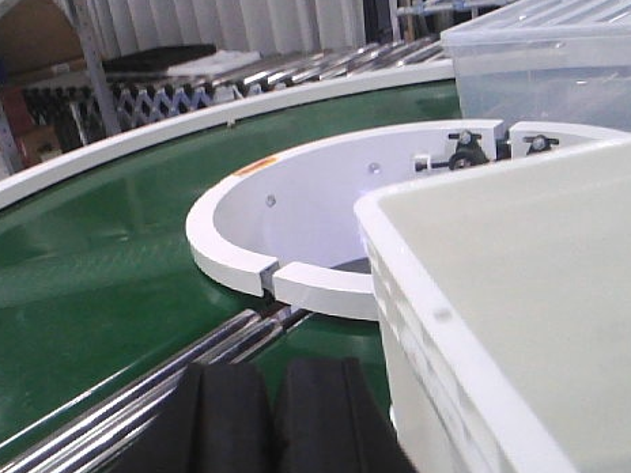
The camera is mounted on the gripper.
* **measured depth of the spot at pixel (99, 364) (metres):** 0.701
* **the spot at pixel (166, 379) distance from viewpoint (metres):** 0.656
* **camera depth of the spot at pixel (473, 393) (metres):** 0.226
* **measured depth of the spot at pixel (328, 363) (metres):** 0.112
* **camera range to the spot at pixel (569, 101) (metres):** 1.087
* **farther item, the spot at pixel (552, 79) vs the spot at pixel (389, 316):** spot at pixel (552, 79)
